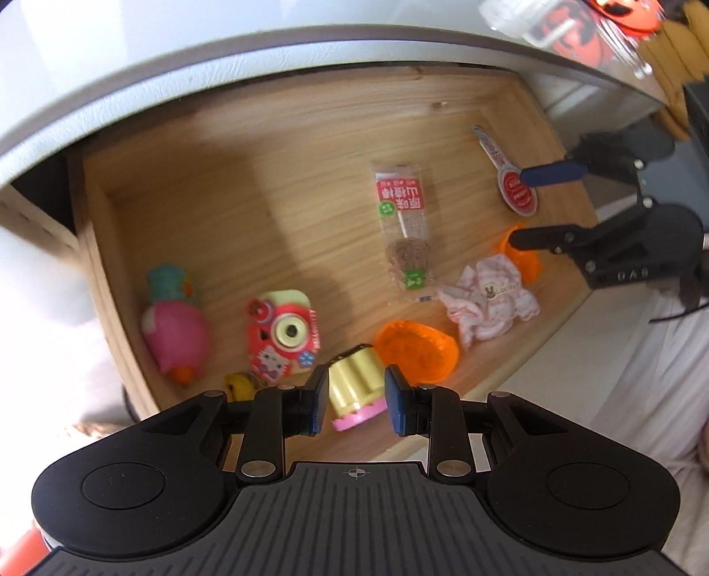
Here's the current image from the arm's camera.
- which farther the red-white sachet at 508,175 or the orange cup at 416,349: The red-white sachet.
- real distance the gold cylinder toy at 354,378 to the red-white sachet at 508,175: 26.8 cm.
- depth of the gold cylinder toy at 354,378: 18.9 cm.
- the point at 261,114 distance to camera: 19.4 cm.
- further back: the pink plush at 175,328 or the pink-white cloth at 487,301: The pink-white cloth.
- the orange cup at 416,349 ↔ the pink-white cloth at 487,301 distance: 6.9 cm.
